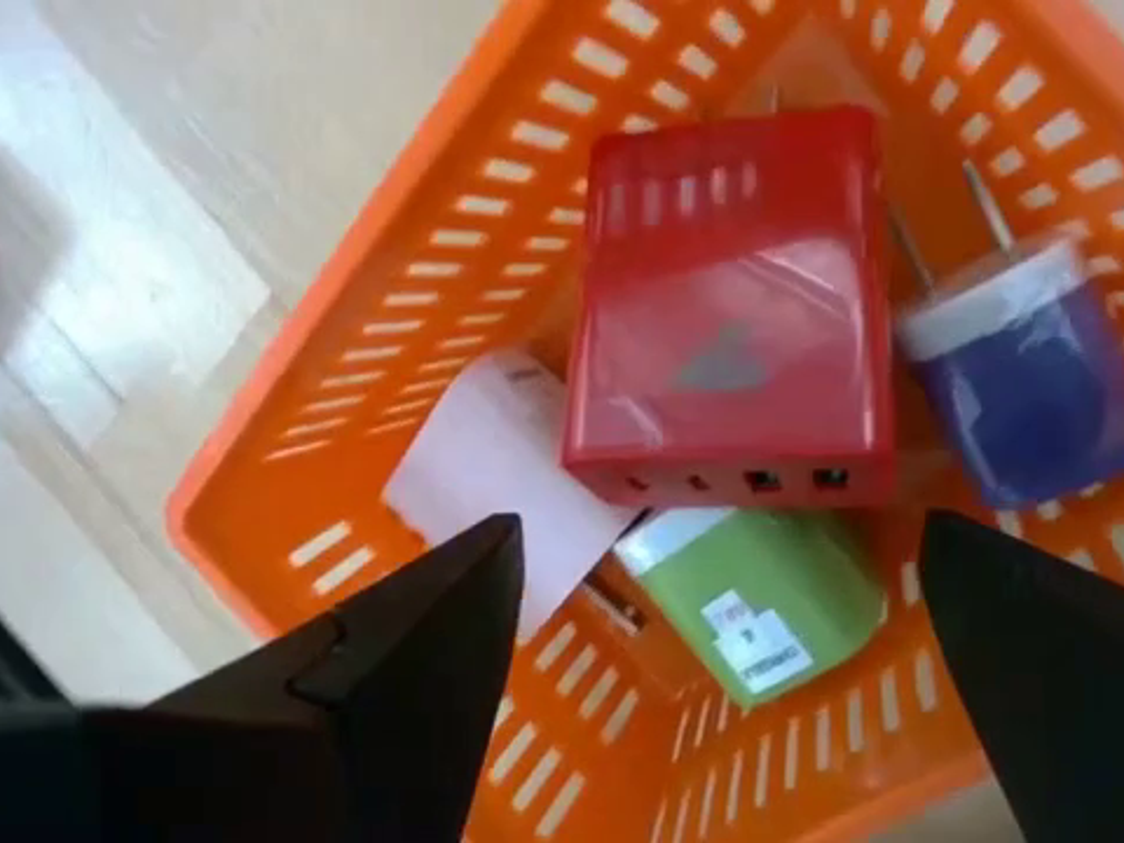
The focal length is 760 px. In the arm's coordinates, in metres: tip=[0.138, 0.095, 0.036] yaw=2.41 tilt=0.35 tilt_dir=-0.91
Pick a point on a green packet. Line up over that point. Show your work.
Green packet: at (750, 595)
Where the gripper would land: (793, 446)
Error right in the image ≈ -0.001 m
Error up in the image ≈ -0.018 m
Image right, in the arm's axes = (cos(yaw), sin(yaw)) = (cos(2.41), sin(2.41)) = (-0.744, 0.668)
Image up, in the arm's axes = (-sin(yaw), cos(yaw)) = (-0.668, -0.744)
Move = error right × image right + error up × image up = -0.001 × (-0.744, 0.668) + (-0.018) × (-0.668, -0.744) = (0.013, 0.013) m
Target = tip + move = (0.138, 0.095) + (0.013, 0.013) = (0.151, 0.108) m
Distance to move = √(0.013² + 0.013²) = 0.018 m
Lined up before the move (within 0.02 m)? 0.018 < 0.02, so yes
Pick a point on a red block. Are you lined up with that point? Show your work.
Red block: at (729, 305)
Where the gripper would land: (793, 446)
Error right in the image ≈ -0.002 m
Error up in the image ≈ 0.035 m
Image right, in the arm's axes = (cos(yaw), sin(yaw)) = (cos(2.41), sin(2.41)) = (-0.744, 0.668)
Image up, in the arm's axes = (-sin(yaw), cos(yaw)) = (-0.668, -0.744)
Move = error right × image right + error up × image up = -0.002 × (-0.744, 0.668) + 0.035 × (-0.668, -0.744) = (-0.022, -0.027) m
Target = tip + move = (0.138, 0.095) + (-0.022, -0.027) = (0.116, 0.068) m
Distance to move = √((-0.022)² + (-0.027)²) = 0.035 m
Lined up (within 0.02 m)? 0.035 ≥ 0.02, so no
